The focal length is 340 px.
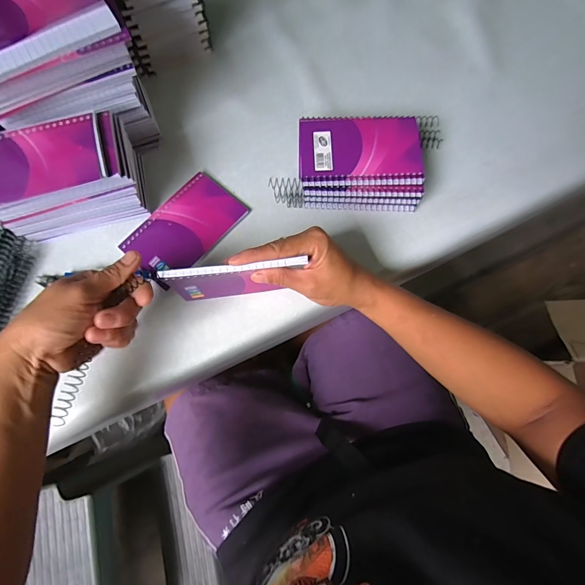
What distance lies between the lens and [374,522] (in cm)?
23.9

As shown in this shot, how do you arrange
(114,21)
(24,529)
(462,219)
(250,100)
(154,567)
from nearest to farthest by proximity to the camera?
(24,529), (114,21), (462,219), (250,100), (154,567)

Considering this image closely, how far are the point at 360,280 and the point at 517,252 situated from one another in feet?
3.632

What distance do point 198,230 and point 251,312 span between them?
11.4cm

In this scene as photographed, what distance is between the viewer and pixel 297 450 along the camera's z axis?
420 mm

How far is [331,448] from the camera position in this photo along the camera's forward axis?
0.394 metres

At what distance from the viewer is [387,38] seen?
466 mm

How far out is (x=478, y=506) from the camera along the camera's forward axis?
0.752 ft

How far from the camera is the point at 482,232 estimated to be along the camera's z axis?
1.296 ft

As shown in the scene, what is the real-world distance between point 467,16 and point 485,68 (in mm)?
93

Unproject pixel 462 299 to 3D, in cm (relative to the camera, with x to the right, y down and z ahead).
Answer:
(53.6, 2.1, 106.5)

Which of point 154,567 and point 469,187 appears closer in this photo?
point 469,187

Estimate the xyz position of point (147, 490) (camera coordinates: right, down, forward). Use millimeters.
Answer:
(-462, 632, 1074)

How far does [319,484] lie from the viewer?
0.378 m

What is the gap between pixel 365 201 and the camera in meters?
0.373

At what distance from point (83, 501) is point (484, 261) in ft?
4.507

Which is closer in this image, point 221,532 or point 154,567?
point 221,532

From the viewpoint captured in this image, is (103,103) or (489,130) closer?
(103,103)

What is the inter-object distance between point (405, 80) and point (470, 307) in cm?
80.2

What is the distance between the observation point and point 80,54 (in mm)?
291

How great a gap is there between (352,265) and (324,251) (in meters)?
0.037

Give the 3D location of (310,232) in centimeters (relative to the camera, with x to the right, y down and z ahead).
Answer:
(1.6, -5.3, 29.7)

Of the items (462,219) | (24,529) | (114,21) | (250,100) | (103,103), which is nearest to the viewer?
(24,529)
